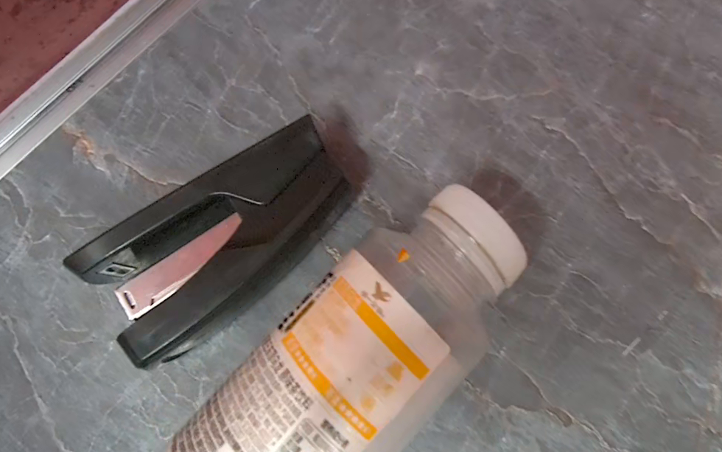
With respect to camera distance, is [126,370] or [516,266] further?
[126,370]

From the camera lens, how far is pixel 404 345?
0.15 m

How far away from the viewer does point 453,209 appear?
0.544 ft

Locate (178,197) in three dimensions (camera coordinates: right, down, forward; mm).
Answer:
(-64, -9, 190)

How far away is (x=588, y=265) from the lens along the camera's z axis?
0.20 m

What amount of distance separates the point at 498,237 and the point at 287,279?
93 millimetres

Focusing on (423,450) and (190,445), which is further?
(423,450)

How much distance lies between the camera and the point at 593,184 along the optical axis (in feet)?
0.67

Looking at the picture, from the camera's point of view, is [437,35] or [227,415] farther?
[437,35]

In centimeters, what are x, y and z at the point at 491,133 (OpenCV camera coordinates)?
(5.8, -3.7, 21.4)

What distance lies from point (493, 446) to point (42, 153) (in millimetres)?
224

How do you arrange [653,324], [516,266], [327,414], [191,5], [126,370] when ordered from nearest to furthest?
[327,414]
[516,266]
[653,324]
[126,370]
[191,5]

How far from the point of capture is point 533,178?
0.21 meters

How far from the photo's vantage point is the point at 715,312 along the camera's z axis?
7.40 inches

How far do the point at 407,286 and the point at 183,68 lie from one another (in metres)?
0.15

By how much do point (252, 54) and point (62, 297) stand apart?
12.5cm

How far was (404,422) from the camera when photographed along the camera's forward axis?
15.1cm

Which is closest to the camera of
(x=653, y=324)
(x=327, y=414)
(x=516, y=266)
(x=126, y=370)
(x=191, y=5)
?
(x=327, y=414)

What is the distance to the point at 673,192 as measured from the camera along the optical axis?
200 mm

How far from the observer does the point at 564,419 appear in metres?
0.19

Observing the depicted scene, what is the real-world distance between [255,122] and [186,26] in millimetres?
54

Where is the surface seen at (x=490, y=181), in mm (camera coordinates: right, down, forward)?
(56, -17, 210)
